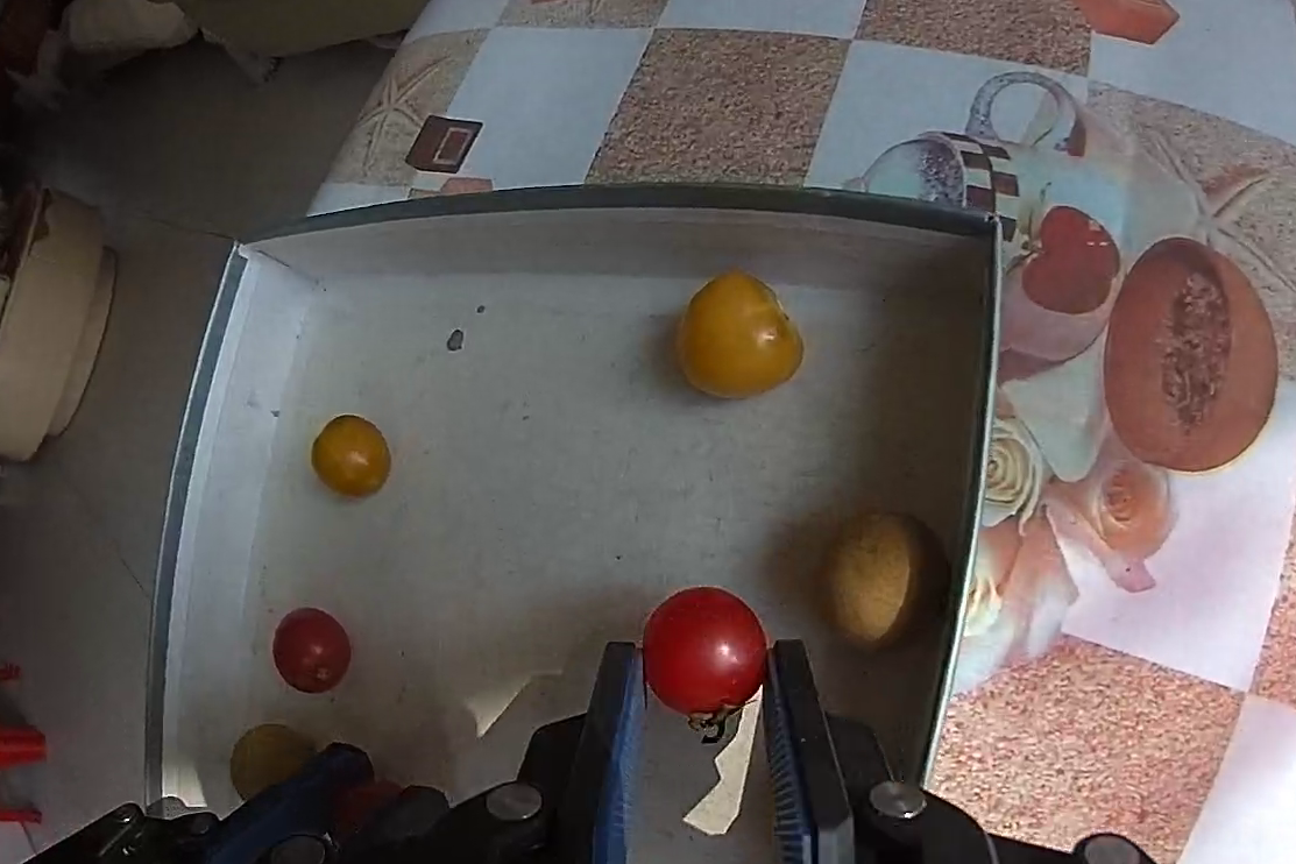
Judging by the image, which way, down or up, should the red tomato at pixel (701, 644) go to reach the yellow fruit at pixel (739, 344)?
up
how far and which way, in camera directions (left/right, up/down, forward/back), is the red tomato at pixel (701, 644) from the tray at pixel (565, 481)? I need it in millimetres. Count right and up and forward as positive.
[32, -27, -49]
Quick check: is the red tomato at pixel (701, 644) more than 31 millimeters wide? (Y/N)
N
